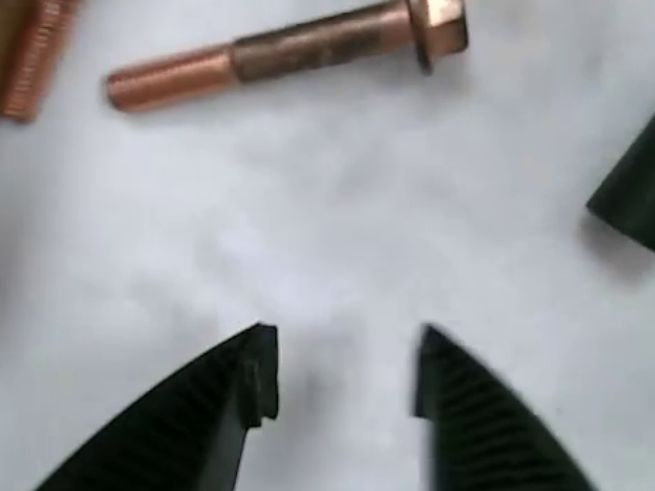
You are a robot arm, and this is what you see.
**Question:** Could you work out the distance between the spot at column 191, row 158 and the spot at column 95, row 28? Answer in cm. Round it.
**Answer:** roughly 4 cm

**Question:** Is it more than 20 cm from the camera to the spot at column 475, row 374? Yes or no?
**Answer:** no

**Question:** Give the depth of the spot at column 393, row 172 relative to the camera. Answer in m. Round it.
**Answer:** roughly 0.14 m

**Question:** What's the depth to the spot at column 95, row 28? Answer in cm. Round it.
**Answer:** roughly 14 cm

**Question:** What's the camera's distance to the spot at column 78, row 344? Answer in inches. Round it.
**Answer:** roughly 6 in

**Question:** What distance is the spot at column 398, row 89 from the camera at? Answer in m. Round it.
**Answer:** roughly 0.14 m

